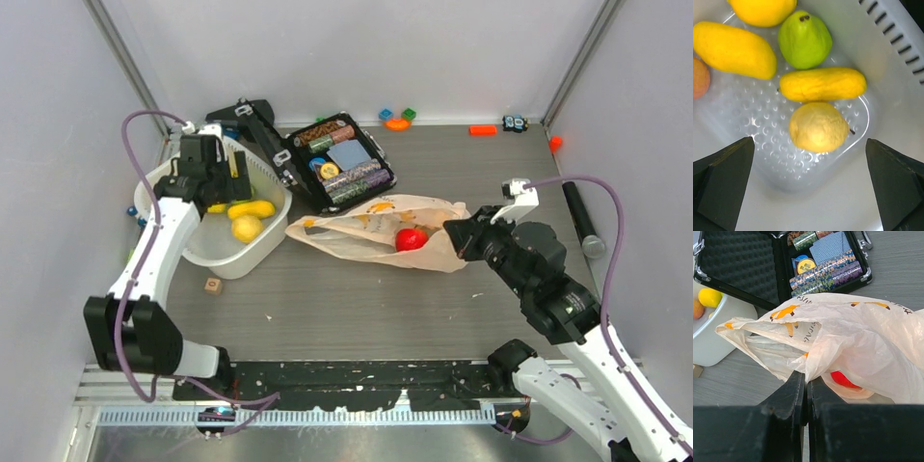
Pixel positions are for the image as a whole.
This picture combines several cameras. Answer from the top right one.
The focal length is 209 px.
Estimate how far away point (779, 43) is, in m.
0.308
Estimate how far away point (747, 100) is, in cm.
32.1
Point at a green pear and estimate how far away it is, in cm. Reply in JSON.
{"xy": [804, 39], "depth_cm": 23.9}
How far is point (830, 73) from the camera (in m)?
0.279
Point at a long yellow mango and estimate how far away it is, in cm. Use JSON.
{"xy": [733, 49], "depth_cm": 26.3}
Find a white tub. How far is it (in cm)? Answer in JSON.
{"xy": [917, 110], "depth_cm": 22.0}
